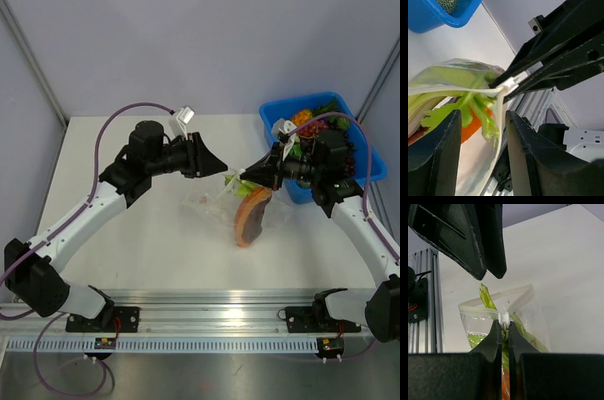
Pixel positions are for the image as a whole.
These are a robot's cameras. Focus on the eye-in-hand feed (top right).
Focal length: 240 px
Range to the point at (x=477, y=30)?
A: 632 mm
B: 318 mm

A

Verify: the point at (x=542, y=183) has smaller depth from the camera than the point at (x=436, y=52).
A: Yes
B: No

A

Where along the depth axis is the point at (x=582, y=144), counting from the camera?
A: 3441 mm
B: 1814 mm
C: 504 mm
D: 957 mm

C

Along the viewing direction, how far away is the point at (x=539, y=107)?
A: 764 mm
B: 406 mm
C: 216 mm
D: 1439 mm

A

